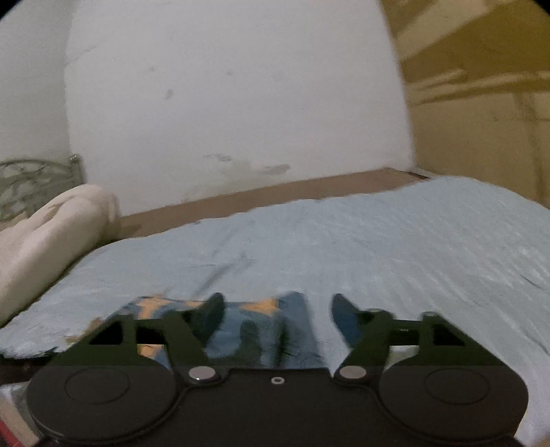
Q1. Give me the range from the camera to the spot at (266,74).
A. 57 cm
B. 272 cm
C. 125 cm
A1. C

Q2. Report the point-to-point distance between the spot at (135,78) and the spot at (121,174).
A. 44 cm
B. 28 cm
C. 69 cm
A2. C

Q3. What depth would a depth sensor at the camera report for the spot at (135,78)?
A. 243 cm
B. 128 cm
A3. B

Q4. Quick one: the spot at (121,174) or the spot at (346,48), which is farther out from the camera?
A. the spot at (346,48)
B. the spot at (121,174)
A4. B

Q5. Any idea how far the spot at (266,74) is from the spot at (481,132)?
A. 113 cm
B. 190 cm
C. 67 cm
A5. A

